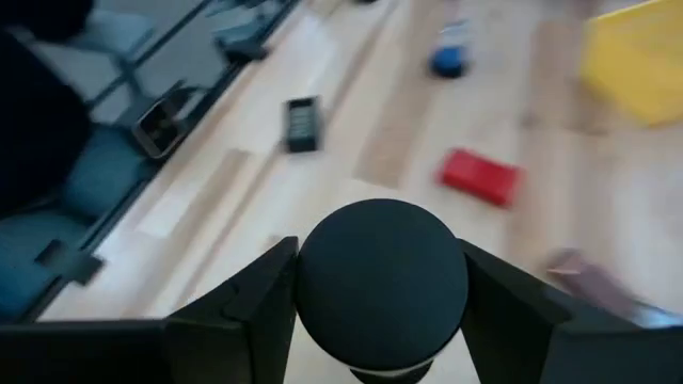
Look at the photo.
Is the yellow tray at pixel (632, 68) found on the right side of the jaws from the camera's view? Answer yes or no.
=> yes
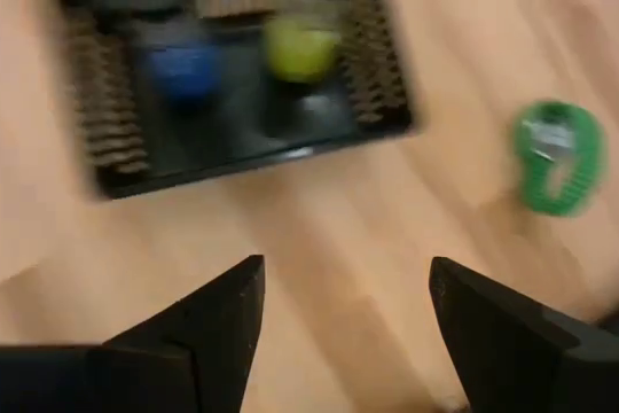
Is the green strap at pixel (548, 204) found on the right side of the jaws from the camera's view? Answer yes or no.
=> yes
